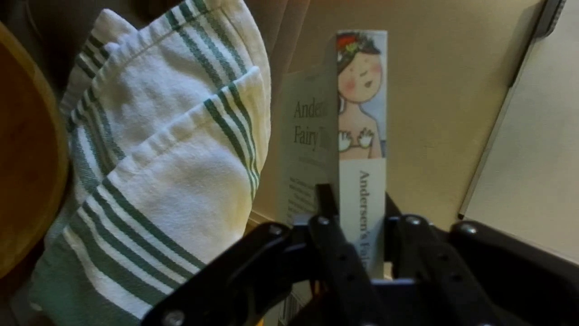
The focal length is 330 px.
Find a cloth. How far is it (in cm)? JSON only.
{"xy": [165, 103], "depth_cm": 23.8}
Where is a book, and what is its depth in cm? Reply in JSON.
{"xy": [344, 102], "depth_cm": 13.1}
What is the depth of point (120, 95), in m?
0.24
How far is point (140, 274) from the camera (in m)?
0.25
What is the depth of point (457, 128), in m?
1.18
